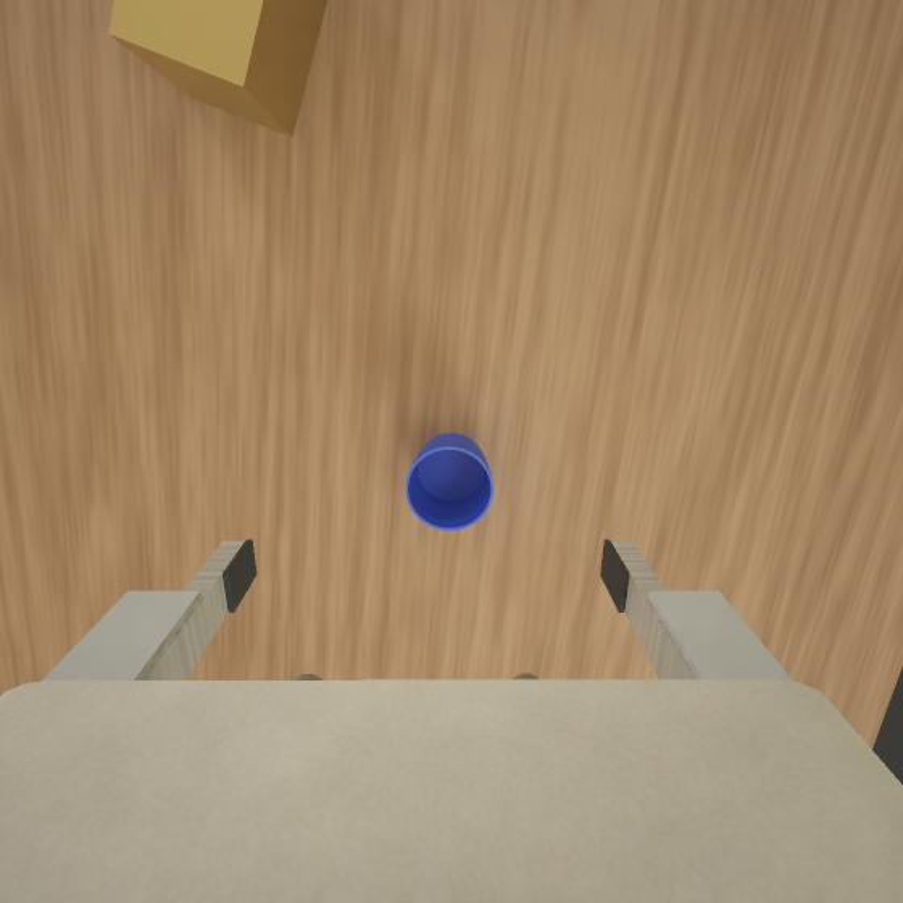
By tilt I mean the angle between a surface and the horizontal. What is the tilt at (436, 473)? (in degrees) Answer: 0 degrees
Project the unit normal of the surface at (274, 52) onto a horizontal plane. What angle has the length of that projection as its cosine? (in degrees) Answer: 0 degrees
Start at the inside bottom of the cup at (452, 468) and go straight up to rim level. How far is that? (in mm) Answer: 39 mm
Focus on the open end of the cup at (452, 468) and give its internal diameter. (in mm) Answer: 44 mm
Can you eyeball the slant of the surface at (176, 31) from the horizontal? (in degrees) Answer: 0 degrees
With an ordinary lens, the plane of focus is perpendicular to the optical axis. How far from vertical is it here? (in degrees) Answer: 75 degrees
